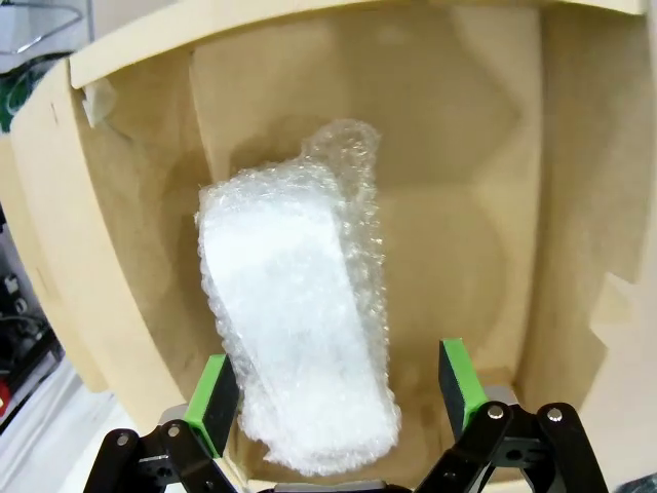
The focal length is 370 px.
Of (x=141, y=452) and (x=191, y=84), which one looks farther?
(x=191, y=84)

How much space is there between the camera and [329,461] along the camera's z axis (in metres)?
0.172

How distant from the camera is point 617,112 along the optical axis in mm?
95

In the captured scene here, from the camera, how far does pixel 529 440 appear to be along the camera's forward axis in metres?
0.082

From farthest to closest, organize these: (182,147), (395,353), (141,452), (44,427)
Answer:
(44,427)
(395,353)
(182,147)
(141,452)

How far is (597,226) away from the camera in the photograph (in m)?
0.123

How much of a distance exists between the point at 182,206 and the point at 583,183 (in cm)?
18.3

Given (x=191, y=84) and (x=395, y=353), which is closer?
(x=191, y=84)

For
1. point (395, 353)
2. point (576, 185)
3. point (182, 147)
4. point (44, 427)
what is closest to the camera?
point (576, 185)

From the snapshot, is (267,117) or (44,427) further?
(44,427)

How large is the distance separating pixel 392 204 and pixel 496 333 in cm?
10.8

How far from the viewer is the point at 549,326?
0.177 m

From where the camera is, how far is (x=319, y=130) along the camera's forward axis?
0.176 meters

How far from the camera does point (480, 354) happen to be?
0.225 metres

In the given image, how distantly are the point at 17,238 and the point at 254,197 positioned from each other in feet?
0.766

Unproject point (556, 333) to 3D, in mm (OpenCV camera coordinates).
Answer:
(116, 42, 166)

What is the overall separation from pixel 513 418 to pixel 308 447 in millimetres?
110

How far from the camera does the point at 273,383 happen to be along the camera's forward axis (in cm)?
14.5

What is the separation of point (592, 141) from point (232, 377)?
173 millimetres

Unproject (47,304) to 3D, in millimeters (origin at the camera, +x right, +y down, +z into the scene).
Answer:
(-231, 43, 239)

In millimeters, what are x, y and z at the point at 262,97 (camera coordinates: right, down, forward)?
(-35, -77, 173)

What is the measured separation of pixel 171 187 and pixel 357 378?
0.394 ft

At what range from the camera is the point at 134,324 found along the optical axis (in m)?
0.145
